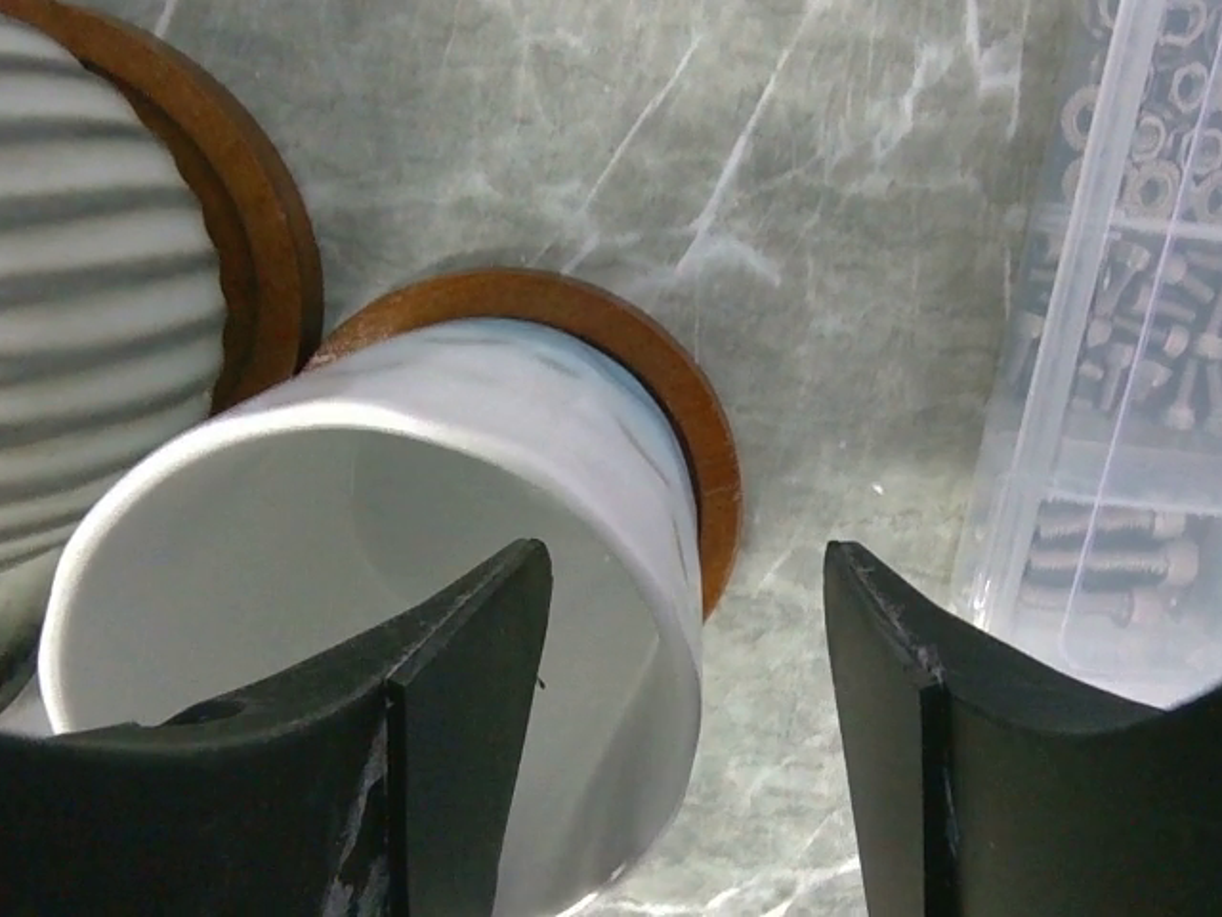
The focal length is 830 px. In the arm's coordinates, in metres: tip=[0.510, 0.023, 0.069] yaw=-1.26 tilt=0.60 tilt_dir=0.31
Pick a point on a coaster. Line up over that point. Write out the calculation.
Coaster: at (655, 383)
Where the gripper would land: (685, 558)
Gap right in the picture ≈ -0.007 m
Gap up in the picture ≈ 0.024 m
Picture right, in the arm's axes = (cos(yaw), sin(yaw)) = (cos(-1.26), sin(-1.26)) = (0.306, -0.952)
Picture up, in the arm's axes = (-sin(yaw), cos(yaw)) = (0.952, 0.306)
Move = gap right × picture right + gap up × picture up = -0.007 × (0.306, -0.952) + 0.024 × (0.952, 0.306) = (0.021, 0.014) m
Goal = tip + move = (0.510, 0.023) + (0.021, 0.014) = (0.531, 0.037) m
Distance to move = √(0.021² + 0.014²) = 0.025 m
Already lined up (within 0.02 m)? 0.025 ≥ 0.02, so no
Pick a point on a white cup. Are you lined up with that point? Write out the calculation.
White cup: at (371, 574)
Where the gripper would land: (685, 558)
Gap right in the picture ≈ -0.073 m
Gap up in the picture ≈ -0.019 m
Picture right, in the arm's axes = (cos(yaw), sin(yaw)) = (cos(-1.26), sin(-1.26)) = (0.306, -0.952)
Picture up, in the arm's axes = (-sin(yaw), cos(yaw)) = (0.952, 0.306)
Move = gap right × picture right + gap up × picture up = -0.073 × (0.306, -0.952) + (-0.019) × (0.952, 0.306) = (-0.040, 0.064) m
Goal = tip + move = (0.510, 0.023) + (-0.040, 0.064) = (0.470, 0.087) m
Distance to move = √((-0.040)² + 0.064²) = 0.075 m
Lined up (within 0.02 m)? 0.075 ≥ 0.02, so no
